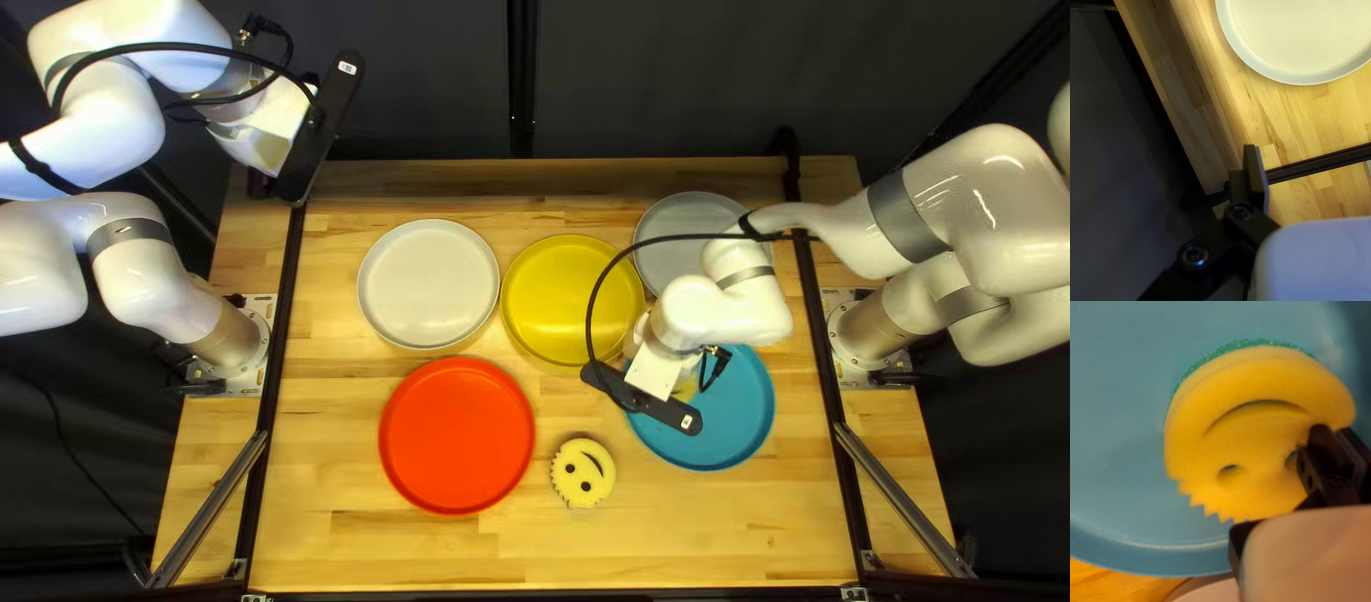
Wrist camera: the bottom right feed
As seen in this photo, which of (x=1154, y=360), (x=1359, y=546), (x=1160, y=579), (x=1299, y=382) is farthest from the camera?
(x=1160, y=579)

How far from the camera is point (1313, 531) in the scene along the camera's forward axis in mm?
73

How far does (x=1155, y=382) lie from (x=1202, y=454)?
0.050m

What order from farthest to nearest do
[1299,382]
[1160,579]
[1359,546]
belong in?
[1160,579] → [1299,382] → [1359,546]

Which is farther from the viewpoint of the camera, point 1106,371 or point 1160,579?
point 1160,579

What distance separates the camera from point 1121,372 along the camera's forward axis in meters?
0.163

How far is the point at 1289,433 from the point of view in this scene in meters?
0.153

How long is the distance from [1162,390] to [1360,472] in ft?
0.364

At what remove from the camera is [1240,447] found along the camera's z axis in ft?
0.516

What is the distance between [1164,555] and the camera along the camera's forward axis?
0.766 feet

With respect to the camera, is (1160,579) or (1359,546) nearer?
(1359,546)

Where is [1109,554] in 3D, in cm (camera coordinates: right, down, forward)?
(-8.5, 7.9, 22.4)

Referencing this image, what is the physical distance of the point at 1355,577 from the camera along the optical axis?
6.3cm

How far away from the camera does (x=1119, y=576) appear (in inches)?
10.58

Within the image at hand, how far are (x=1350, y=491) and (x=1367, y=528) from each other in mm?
37

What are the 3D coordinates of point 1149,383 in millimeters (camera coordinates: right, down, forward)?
(-40, -39, 167)

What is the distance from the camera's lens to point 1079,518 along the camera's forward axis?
0.717 ft

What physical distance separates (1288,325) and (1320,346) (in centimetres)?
2.1

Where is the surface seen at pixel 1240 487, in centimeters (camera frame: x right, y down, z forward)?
(1.2, 2.1, 17.5)

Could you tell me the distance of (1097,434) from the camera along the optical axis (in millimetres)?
184

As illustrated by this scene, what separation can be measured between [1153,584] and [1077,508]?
0.367 feet

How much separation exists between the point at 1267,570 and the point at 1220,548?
0.175 meters

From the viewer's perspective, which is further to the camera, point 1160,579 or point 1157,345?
point 1160,579
